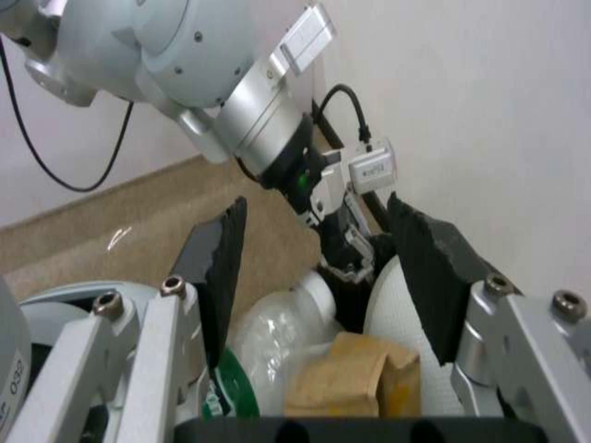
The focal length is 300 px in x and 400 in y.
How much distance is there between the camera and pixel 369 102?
0.78 metres

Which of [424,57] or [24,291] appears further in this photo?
[24,291]

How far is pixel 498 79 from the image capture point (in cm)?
46.0

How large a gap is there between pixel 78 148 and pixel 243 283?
1.882 feet

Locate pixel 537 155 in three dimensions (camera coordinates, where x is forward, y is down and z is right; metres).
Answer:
(0.436, -0.073, 0.354)

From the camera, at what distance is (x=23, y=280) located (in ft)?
2.63

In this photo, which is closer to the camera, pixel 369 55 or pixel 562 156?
pixel 562 156

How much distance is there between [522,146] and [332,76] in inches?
22.59

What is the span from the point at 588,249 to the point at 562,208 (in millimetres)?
49

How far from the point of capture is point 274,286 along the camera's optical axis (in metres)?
0.75

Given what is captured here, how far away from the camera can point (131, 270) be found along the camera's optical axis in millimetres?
792

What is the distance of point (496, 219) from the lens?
1.679 ft

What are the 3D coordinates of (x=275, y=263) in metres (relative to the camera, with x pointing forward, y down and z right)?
(0.780, 0.080, -0.053)

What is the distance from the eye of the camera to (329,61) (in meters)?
0.90

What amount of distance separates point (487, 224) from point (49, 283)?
103.8cm

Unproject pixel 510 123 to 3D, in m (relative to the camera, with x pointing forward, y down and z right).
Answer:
(0.456, -0.114, 0.328)

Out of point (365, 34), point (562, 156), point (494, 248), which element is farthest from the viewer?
point (365, 34)

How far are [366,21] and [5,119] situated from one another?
92.9 cm

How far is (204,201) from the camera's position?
902 mm

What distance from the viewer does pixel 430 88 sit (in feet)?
1.88

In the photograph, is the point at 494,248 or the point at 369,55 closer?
the point at 494,248

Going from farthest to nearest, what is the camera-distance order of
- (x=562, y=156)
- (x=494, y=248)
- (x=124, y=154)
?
(x=124, y=154) → (x=494, y=248) → (x=562, y=156)

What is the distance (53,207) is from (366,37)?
3.218ft
